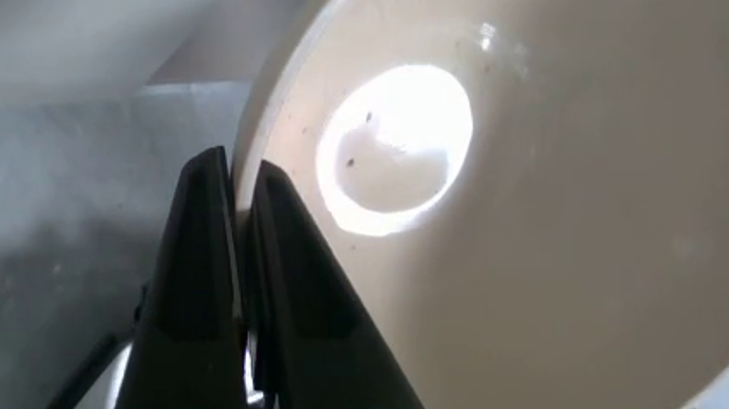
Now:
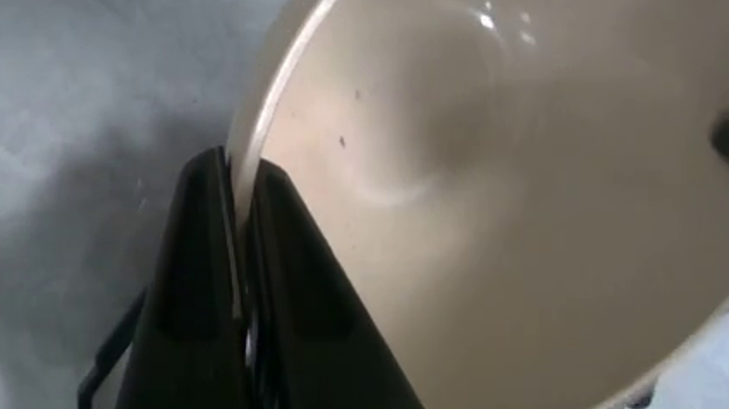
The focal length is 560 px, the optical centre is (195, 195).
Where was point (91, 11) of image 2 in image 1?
[37, 120]
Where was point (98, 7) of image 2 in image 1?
[43, 118]
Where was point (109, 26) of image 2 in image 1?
[50, 135]
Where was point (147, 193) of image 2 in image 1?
[71, 284]
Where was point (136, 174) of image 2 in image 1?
[63, 266]
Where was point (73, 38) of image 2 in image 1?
[17, 142]
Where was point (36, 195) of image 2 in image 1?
out of view
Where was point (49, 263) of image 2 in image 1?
out of view
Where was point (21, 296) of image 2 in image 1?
out of view
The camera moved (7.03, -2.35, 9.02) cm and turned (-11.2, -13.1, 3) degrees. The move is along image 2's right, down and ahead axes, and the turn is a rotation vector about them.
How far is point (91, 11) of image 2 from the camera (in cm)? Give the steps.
In image 1: (37, 120)
Lens distortion: small
Corrected for the turn = (37, 120) rotated by (11.2, 13.1, -3) degrees = (159, 14)
Shift in x = 159 − 91 = 68 px
Pixels from centre = 159 − 195 = -36 px
Depth = (focal length × move right − pixels from centre × move ahead) / shift = (560 × 7.03 − (-36) × 9.02) / 68 = (3936.8 − (-324.72)) / 68 = 4261.52 / 68 = 62.7 cm
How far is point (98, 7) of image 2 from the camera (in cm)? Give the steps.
In image 1: (43, 118)
Lens distortion: small
Corrected for the turn = (43, 118) rotated by (11.2, 13.1, -3) degrees = (164, 11)
Shift in x = 164 − 98 = 66 px
Pixels from centre = 164 − 195 = -31 px
Depth = (focal length × move right − pixels from centre × move ahead) / shift = (560 × 7.03 − (-31) × 9.02) / 66 = (3936.8 − (-279.62)) / 66 = 4216.42 / 66 = 63.9 cm
